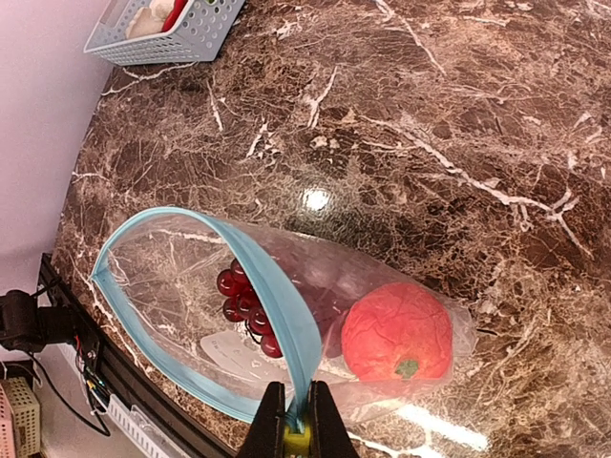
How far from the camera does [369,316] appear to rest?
160mm

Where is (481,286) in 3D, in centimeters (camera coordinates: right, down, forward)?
(14.0, 4.3, 21.8)

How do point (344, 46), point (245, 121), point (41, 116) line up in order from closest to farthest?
point (344, 46) → point (245, 121) → point (41, 116)

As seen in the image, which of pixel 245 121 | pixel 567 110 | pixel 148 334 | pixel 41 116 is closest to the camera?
pixel 148 334

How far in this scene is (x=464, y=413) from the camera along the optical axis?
0.207 m

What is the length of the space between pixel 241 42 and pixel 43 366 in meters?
0.742

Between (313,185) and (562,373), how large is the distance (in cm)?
26.8

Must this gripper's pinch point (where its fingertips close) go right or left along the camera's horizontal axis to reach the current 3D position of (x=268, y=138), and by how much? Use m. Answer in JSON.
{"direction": "left", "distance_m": 0.028}

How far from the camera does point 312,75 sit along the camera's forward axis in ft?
1.006

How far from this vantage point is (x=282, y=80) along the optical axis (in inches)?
12.71

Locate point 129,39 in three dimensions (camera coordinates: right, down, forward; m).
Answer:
(-0.224, -0.255, 0.348)

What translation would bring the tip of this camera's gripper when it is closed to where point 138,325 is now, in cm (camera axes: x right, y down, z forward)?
(-9.0, 0.2, 7.1)

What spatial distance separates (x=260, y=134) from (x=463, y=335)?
26.6 cm

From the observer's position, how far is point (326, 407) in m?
0.075

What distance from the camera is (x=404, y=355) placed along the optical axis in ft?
0.480

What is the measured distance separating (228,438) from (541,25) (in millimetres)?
524

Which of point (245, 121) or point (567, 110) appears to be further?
point (245, 121)

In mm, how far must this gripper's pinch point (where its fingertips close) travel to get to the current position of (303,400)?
13

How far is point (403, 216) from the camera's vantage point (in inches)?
9.94

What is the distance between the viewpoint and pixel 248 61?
1.144 ft

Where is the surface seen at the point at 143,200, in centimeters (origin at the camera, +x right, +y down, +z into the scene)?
(-20.2, -3.8, 39.9)

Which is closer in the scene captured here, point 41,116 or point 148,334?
point 148,334

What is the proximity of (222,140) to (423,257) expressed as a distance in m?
0.241

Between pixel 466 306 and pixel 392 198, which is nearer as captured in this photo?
pixel 466 306

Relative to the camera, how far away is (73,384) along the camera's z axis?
45.1 cm

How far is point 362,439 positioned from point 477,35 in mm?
378

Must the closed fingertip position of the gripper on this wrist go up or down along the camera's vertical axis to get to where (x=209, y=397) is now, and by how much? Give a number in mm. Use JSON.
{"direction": "down", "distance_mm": 31}
